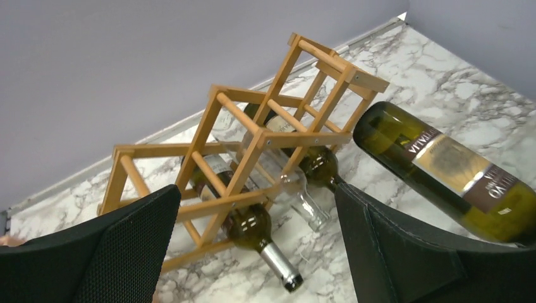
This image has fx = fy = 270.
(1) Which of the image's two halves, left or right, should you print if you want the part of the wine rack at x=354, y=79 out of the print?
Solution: left
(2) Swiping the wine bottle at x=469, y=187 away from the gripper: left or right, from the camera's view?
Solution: right
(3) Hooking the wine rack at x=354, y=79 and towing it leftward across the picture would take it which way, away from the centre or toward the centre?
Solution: toward the centre
